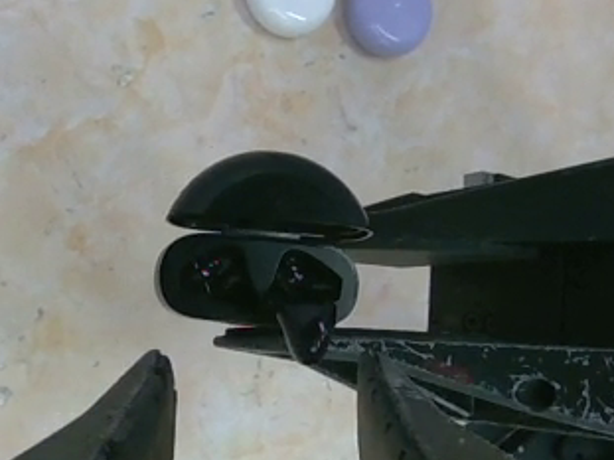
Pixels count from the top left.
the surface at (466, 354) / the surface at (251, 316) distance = 2.1 inches.
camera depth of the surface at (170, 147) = 15.8 inches.
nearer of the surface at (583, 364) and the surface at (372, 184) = The surface at (583, 364).
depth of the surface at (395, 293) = 17.4 inches.
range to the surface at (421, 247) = 7.7 inches.
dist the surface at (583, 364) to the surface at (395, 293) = 10.3 inches.
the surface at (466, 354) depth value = 7.4 inches.
